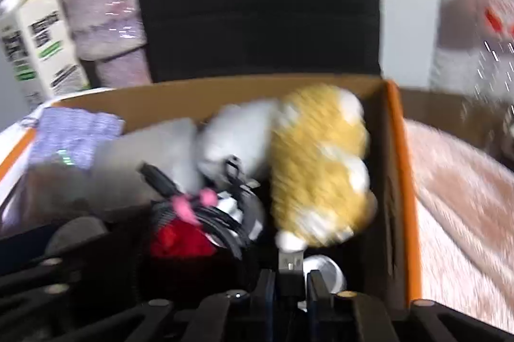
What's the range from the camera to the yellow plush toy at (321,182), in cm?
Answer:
~17.8 centimeters
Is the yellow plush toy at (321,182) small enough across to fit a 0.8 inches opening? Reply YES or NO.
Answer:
NO
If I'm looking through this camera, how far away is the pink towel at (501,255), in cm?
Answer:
~19.5 centimeters
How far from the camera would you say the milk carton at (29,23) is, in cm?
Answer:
~30.0 centimeters
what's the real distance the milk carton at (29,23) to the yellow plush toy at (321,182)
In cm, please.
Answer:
~39.8 centimeters
